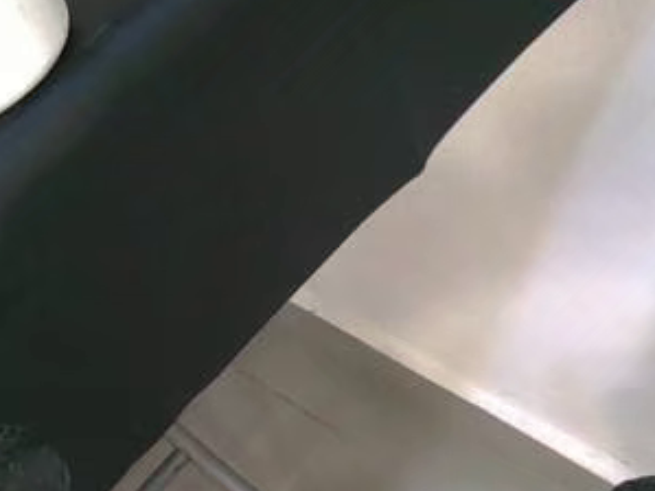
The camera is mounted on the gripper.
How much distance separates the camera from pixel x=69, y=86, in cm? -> roughly 24 centimetres
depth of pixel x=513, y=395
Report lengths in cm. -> roughly 84 centimetres
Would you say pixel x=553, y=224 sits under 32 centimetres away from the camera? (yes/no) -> no
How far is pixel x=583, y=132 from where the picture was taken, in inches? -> roughly 22 inches
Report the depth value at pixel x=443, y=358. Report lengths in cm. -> roughly 87 centimetres
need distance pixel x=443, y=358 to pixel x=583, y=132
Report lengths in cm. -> roughly 35 centimetres
